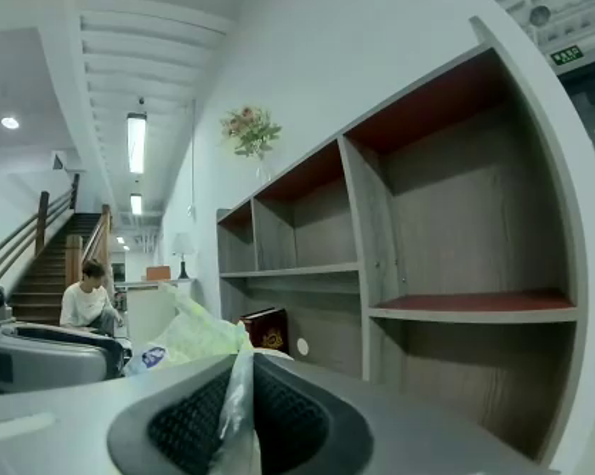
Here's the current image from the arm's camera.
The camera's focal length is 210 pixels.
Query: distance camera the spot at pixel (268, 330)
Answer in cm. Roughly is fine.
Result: Around 56 centimetres
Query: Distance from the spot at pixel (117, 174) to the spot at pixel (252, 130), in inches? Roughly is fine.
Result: Around 145 inches
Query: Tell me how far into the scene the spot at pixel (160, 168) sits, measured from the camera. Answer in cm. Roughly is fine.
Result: Around 297 centimetres
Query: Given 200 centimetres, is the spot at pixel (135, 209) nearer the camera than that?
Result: Nope
